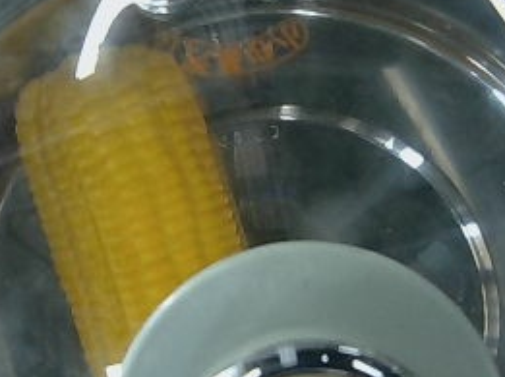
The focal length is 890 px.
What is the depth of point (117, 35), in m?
0.215
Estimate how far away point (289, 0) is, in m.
0.217
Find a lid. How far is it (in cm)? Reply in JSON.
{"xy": [219, 39], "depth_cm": 22.3}
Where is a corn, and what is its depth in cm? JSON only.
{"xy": [115, 145], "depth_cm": 22.3}
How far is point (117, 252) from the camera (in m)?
0.225
